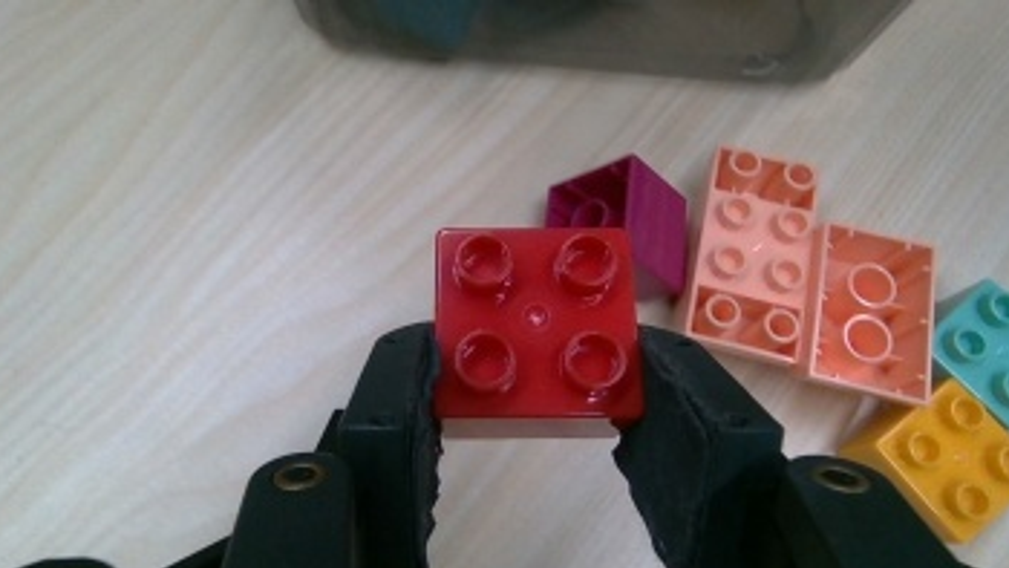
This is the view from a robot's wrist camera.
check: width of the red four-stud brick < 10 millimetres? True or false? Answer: false
